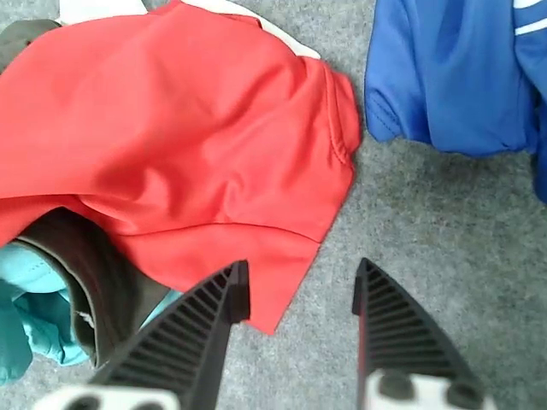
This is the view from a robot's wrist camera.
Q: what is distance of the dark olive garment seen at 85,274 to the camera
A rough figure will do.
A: About 7 inches.
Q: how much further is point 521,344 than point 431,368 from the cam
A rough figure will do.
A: About 5 inches.
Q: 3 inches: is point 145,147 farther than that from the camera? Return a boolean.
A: True
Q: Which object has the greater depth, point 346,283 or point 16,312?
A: Point 346,283.
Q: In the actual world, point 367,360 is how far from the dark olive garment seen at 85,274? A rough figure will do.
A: About 5 inches.
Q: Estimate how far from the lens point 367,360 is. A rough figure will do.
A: About 3 inches.
